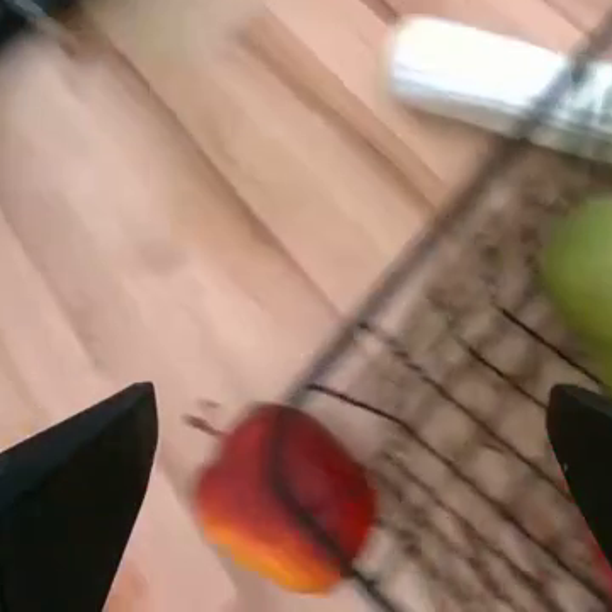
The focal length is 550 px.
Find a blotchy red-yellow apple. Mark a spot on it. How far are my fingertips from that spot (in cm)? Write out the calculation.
Where the fingertips would meet: at (362, 404), depth: about 10.9 cm
Blotchy red-yellow apple: at (250, 524), depth: about 23.4 cm
Ahead = object depth - fingertip depth = 23.4 - 10.9 = 12.5 cm
Right of the fingertips: about -3.5 cm
Down from the fingertips: about 7.3 cm
Straight-line distance = sqrt(ahead^2 + right^2 + down^2) = sqrt(12.5^2 + (-3.5)^2 + 7.3^2) = 14.9 cm
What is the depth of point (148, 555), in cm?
31.4
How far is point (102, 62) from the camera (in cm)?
38.5
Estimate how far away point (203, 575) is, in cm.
30.4
